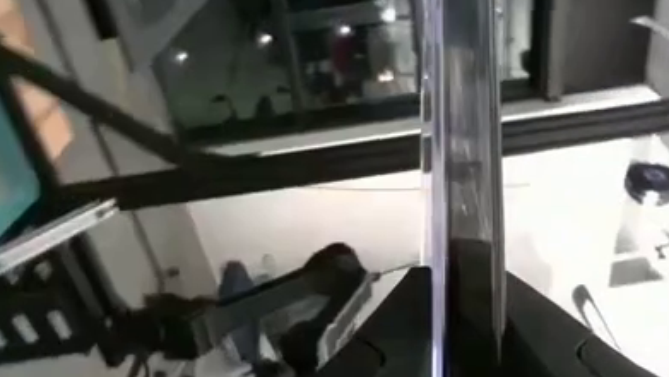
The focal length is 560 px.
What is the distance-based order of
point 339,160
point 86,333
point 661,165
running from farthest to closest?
point 661,165, point 86,333, point 339,160

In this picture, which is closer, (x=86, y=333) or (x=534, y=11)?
(x=86, y=333)

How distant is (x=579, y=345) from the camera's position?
0.067 meters

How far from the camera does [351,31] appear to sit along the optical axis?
3.692 meters

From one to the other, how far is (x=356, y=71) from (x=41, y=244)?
3313 millimetres

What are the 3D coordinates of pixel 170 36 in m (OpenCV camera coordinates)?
(-0.326, -0.303, 1.139)

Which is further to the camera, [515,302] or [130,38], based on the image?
[130,38]

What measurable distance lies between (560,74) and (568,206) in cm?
87.6

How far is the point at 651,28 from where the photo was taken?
3356 mm

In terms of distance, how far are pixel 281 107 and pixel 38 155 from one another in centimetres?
325.0

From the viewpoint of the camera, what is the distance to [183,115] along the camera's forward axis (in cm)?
391.6

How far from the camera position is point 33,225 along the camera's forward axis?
2.245ft

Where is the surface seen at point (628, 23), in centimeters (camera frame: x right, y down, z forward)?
(187.4, -105.3, 335.4)

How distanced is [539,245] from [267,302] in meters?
3.009

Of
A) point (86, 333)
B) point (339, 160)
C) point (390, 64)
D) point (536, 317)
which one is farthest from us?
point (390, 64)

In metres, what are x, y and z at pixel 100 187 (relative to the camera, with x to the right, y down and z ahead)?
(-0.283, -0.001, 0.699)

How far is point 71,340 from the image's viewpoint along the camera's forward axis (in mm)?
803

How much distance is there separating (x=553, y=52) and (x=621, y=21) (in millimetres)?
460

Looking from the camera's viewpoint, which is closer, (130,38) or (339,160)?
(339,160)

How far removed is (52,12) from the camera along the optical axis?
0.854m

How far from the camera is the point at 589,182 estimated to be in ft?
11.072

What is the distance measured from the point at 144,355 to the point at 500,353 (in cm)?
87.1

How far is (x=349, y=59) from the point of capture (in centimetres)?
378.0
